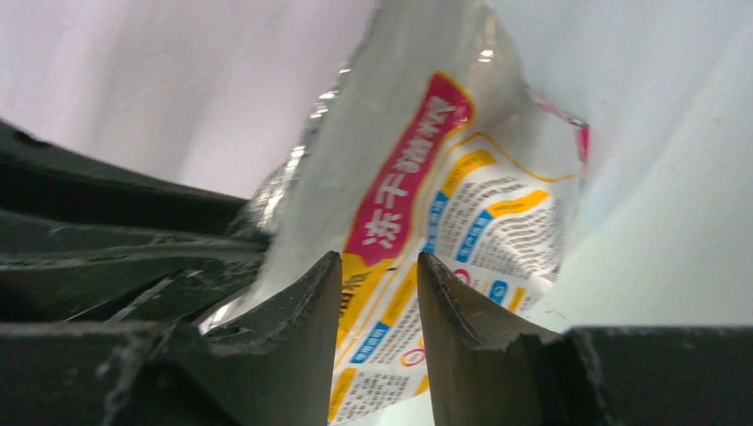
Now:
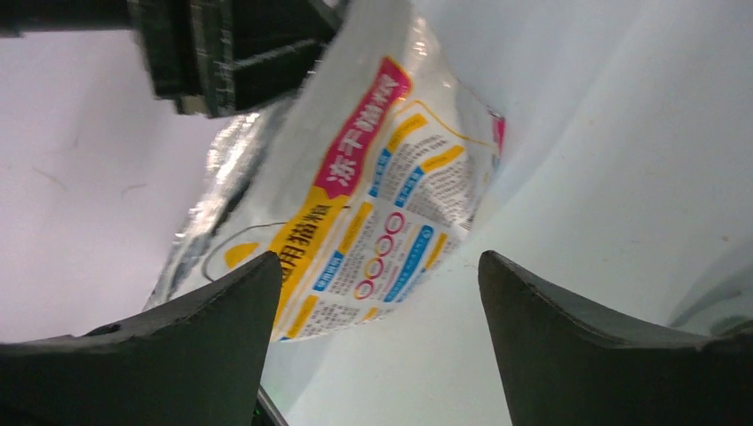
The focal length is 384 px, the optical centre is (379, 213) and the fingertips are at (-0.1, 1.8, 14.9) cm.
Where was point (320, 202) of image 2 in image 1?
[356, 271]
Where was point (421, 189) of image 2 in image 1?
[489, 237]
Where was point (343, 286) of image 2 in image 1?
[387, 355]
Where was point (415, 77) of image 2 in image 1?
[477, 98]
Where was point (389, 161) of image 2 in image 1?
[446, 208]
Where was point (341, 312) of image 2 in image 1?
[387, 383]
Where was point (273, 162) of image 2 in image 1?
[286, 242]
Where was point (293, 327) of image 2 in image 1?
[331, 406]
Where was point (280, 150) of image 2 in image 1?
[293, 225]
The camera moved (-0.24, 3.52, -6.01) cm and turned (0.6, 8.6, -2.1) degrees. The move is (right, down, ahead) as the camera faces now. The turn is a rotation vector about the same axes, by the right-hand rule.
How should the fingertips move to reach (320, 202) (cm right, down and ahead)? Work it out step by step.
Same point in image 1: (356, 271)
Lens distortion: small
Without the rotation = (356, 271) rotated by (-0.6, -8.6, 2.1) degrees = (295, 274)
Shift in y = 274 − 202 = 72 px
Pixels from centre = 274 − 213 = 61 px
Depth = (focal length × move down − pixels from centre × move ahead) / shift = (384 × 3.52 − 61 × (-6.01)) / 72 = (1351.68 − (-366.61)) / 72 = 1718.29 / 72 = 23.9 cm
Right of the camera = (x − centre x) × depth / focal length = (320 − 379) × 23.9 / 384 = -3.7 cm
Down from the camera = (y − centre y) × depth / focal length = (202 − 213) × 23.9 / 384 = -0.7 cm
Offset = (right, down, depth) − fingertips = (-3.7, -0.7, 23.9) − (-0.1, 1.8, 14.9) = (-3.6, -2.5, 9.0) cm
Would closing now pinch that exact spot? no
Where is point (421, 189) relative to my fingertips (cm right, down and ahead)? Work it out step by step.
Same point in image 1: (489, 237)
Lens distortion: small
Without the rotation = (489, 237) rotated by (-0.6, -8.6, 2.1) degrees = (428, 243)
Shift in y = 243 − 189 = 54 px
Pixels from centre = 243 − 213 = 30 px
Depth = (focal length × move down − pixels from centre × move ahead) / shift = (384 × 3.52 − 30 × (-6.01)) / 54 = (1351.68 − (-180.3)) / 54 = 1531.98 / 54 = 28.4 cm
Right of the camera = (x − centre x) × depth / focal length = (421 − 379) × 28.4 / 384 = 3.1 cm
Down from the camera = (y − centre y) × depth / focal length = (189 − 213) × 28.4 / 384 = -1.8 cm
Offset = (right, down, depth) − fingertips = (3.1, -1.8, 28.4) − (-0.1, 1.8, 14.9) = (3.2, -3.6, 13.5) cm
Would closing now pinch that exact spot? no
